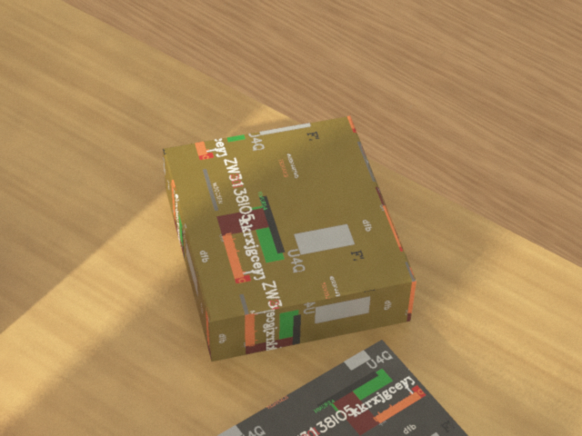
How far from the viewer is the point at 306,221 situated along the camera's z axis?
1.724ft

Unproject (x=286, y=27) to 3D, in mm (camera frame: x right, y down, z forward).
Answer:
(-5, -216, 1543)

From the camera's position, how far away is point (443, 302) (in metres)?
0.535

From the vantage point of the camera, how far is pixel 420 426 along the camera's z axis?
48.0 cm

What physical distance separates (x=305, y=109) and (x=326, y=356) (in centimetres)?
95.7

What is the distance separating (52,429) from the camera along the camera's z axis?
0.495 meters

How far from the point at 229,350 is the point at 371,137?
36.99 inches

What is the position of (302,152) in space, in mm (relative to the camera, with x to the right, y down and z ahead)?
(5, -27, 549)

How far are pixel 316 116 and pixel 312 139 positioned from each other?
90.4cm

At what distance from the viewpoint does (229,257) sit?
51.3 centimetres

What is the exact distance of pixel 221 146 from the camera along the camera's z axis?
55.0 cm

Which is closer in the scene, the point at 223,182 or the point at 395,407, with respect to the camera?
the point at 395,407

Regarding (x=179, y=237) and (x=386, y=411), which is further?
(x=179, y=237)

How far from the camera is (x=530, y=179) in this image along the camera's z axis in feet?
4.596

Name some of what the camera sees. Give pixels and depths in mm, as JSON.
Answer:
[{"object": "box", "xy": [286, 238], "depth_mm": 520}]

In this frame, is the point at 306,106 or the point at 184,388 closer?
the point at 184,388

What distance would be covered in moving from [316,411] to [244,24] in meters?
1.103

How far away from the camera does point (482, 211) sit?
1372mm
